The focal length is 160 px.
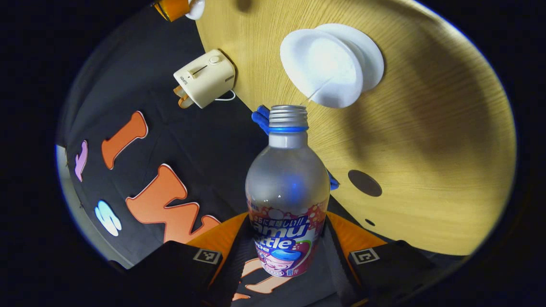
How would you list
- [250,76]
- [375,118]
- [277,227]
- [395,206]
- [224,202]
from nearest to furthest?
[277,227] < [375,118] < [395,206] < [250,76] < [224,202]

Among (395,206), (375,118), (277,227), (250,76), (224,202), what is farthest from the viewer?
(224,202)

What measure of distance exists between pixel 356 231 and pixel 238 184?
474mm

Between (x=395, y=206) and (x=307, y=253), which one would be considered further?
(x=395, y=206)

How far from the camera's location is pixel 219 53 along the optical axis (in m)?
0.346

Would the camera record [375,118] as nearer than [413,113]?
No

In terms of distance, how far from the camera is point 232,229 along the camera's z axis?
97mm

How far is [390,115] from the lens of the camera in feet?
0.430

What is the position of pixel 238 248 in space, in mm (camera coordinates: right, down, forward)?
(-23, 68, 78)

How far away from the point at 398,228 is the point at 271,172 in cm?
48.3

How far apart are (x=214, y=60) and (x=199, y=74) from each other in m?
0.063

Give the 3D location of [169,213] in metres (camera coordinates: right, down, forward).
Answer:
(-0.398, 0.258, 0.443)

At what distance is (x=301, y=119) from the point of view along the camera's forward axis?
0.285ft

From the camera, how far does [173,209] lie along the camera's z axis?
0.449m

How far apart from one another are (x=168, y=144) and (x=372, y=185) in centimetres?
69.4

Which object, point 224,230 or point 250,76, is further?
point 250,76

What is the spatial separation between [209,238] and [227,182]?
1.481 ft

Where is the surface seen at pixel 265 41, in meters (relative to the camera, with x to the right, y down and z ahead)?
(-0.018, -0.217, 0.197)

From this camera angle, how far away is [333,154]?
0.319 m

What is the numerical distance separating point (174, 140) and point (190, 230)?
0.401 metres

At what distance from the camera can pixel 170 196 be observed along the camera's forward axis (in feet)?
1.505

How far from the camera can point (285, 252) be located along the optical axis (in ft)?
0.302

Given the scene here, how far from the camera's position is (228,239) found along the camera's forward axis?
8.3 centimetres
